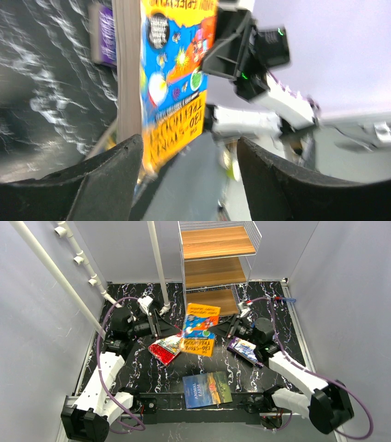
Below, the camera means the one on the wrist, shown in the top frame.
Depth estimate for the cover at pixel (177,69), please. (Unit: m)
0.199m
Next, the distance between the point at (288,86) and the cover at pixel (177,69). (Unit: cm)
68.5cm
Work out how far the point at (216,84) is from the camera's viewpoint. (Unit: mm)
882mm
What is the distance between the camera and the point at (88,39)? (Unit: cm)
42.0cm
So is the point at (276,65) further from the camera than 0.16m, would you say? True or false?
true
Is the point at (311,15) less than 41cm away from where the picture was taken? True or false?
false
